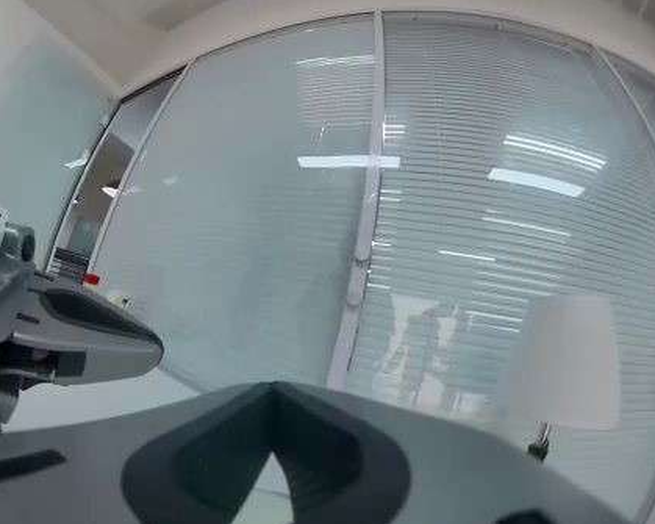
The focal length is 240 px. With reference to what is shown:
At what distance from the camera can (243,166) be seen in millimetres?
670

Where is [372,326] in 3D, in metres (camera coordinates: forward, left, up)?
(0.484, -0.096, -0.130)

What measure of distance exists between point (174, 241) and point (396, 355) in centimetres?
68.8

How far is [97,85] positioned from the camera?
3.657 ft

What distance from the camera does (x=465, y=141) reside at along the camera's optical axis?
1.875ft

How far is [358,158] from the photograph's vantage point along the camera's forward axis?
0.606 m

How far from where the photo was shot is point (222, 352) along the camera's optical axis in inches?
20.06

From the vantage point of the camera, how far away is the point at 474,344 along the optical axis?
443mm

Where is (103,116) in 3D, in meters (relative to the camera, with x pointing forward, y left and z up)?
(1.233, 1.768, 1.281)

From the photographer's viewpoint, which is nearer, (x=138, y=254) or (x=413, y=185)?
(x=413, y=185)

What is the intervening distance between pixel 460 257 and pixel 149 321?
0.838 meters

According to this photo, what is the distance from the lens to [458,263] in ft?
1.622

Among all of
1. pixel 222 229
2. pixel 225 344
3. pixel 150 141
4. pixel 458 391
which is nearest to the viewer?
pixel 458 391

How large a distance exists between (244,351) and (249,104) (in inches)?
33.78

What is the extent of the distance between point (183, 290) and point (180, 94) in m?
1.070

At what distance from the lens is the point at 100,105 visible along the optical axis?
1.184 m

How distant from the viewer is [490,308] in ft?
1.502

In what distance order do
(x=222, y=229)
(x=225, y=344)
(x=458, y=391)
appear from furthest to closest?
1. (x=222, y=229)
2. (x=225, y=344)
3. (x=458, y=391)

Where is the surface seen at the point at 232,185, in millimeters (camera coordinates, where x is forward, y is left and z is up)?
(656, 280, 237)

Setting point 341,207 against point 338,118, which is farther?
point 338,118

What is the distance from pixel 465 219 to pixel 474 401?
37.5cm

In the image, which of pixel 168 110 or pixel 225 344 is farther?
pixel 168 110

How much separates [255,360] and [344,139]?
24.46 inches
